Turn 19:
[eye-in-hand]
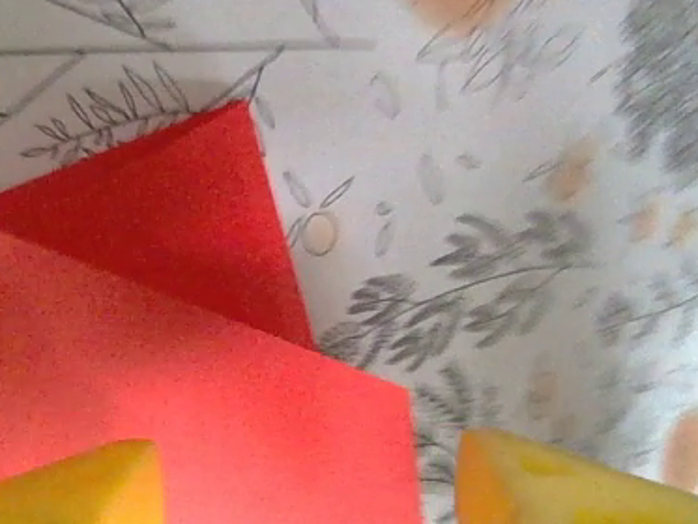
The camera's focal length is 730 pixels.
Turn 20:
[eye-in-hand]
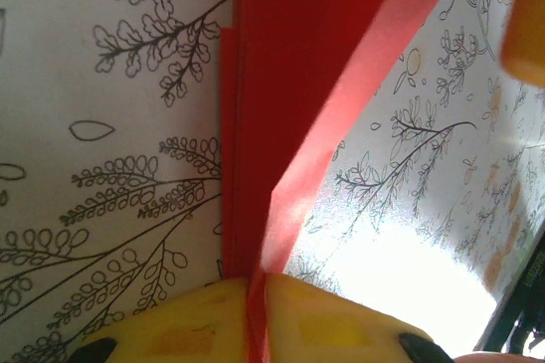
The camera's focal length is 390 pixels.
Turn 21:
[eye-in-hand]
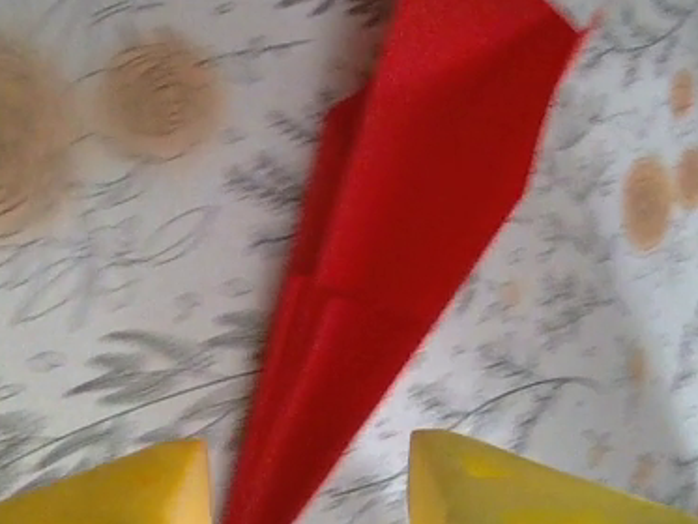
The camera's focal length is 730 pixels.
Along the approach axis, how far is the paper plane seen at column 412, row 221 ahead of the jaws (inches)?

roughly 4.1 inches

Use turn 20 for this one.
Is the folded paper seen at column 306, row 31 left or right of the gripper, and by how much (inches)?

right 0.3 inches

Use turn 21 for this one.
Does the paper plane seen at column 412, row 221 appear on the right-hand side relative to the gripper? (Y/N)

Y

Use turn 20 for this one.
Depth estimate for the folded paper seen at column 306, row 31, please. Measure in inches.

roughly 2.8 inches

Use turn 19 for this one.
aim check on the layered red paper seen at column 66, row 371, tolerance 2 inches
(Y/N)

Y

